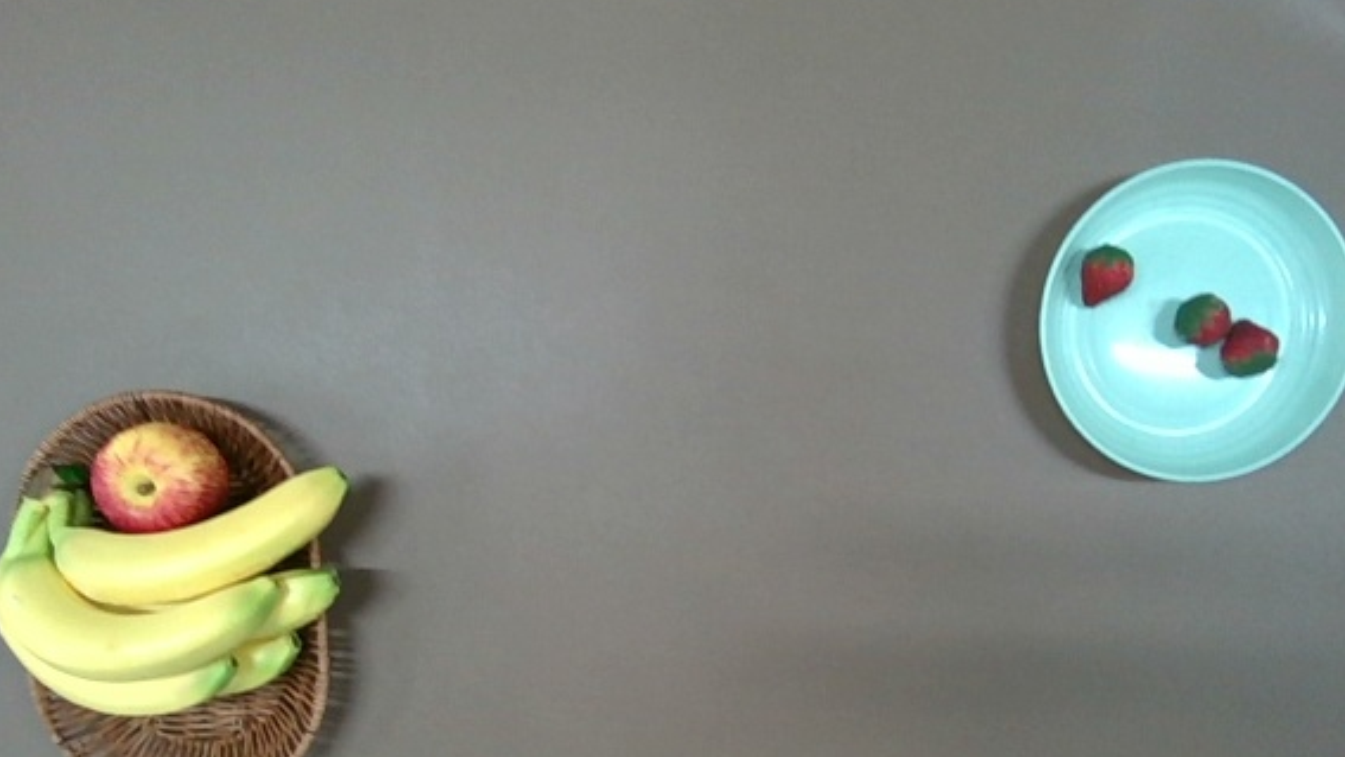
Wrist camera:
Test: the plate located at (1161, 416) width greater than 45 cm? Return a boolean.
false
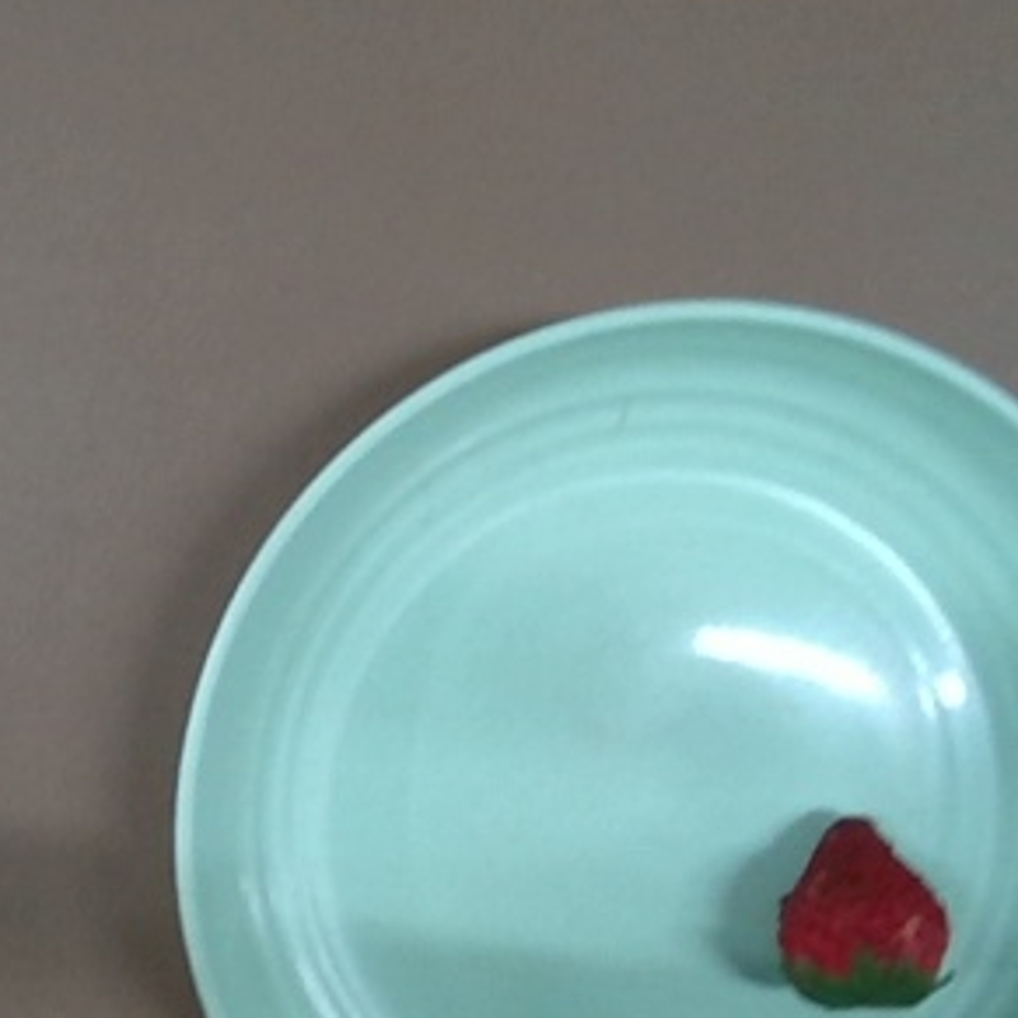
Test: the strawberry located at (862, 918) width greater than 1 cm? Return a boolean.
true
